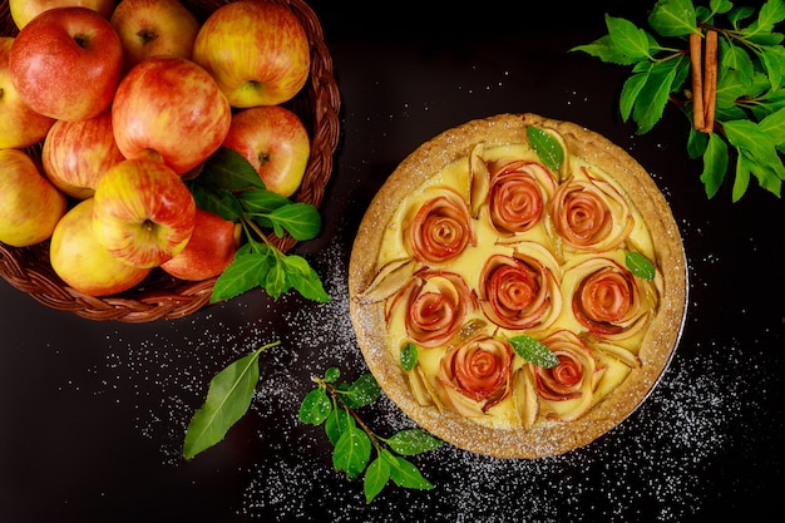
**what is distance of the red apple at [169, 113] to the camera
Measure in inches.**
30.2 inches

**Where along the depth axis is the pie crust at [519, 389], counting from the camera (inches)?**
35.7 inches

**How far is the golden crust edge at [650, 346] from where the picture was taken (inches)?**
35.8 inches

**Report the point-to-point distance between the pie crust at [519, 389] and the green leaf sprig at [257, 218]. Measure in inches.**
9.4 inches

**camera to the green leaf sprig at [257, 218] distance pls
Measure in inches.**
32.7 inches

